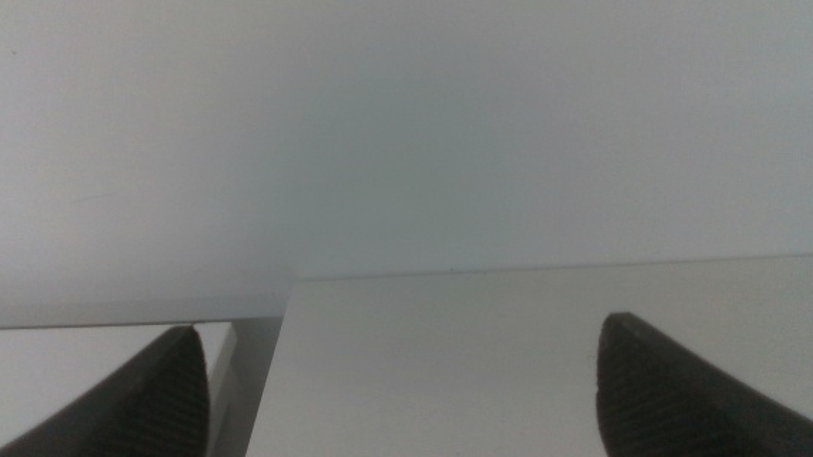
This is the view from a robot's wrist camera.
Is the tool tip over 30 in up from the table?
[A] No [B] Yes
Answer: A
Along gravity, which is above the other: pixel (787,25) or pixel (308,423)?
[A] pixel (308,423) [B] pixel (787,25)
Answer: B
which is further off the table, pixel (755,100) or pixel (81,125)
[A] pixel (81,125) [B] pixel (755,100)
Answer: A
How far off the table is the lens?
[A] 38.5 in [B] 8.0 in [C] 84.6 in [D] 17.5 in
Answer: D
